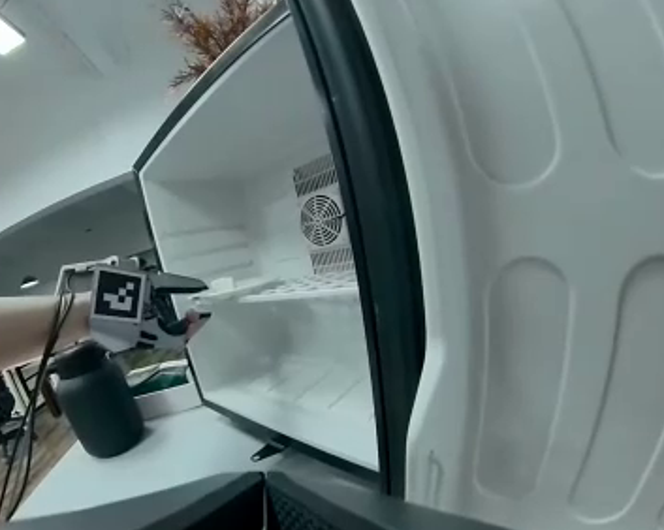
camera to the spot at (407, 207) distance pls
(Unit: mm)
145 mm

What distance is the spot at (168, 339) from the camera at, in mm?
268 mm

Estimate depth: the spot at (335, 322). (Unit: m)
0.505 m

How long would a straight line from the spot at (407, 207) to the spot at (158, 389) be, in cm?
60.7 cm

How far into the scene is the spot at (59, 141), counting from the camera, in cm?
202.1 cm

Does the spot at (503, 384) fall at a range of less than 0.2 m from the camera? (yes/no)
yes

